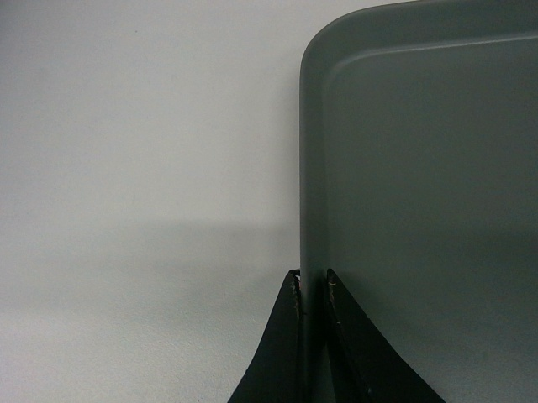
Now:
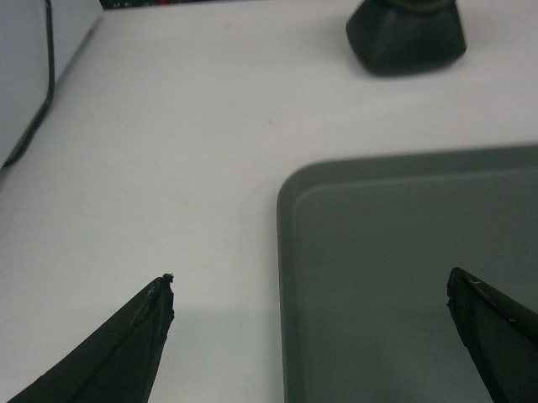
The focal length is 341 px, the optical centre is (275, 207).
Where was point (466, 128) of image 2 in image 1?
out of view
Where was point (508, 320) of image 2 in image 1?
on the gripper
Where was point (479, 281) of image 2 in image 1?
on the gripper
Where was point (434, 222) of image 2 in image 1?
out of view
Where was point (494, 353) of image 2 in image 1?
on the gripper
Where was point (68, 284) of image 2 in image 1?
[36, 181]
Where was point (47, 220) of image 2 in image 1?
[19, 106]
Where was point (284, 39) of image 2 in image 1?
out of view
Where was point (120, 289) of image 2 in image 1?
[98, 188]
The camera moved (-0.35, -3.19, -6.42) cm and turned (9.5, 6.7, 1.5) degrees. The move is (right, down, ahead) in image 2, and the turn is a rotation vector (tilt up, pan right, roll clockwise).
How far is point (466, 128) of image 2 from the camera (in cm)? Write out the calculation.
In image 1: out of view, so can't triangulate
Depth: about 26.9 cm
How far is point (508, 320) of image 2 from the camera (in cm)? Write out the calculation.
In image 1: it moves with the camera, so can't triangulate
Depth: about 7.8 cm
